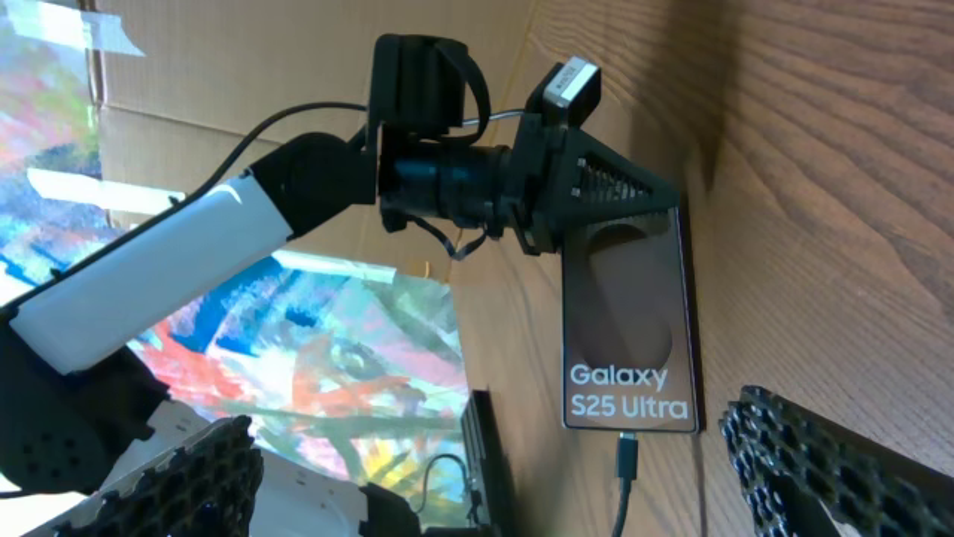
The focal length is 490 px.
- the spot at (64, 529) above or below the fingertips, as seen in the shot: Below.
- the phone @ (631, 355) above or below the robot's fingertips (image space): Above.
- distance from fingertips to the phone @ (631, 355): 23 cm.
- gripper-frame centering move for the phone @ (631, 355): 10 cm right; 10 cm down.
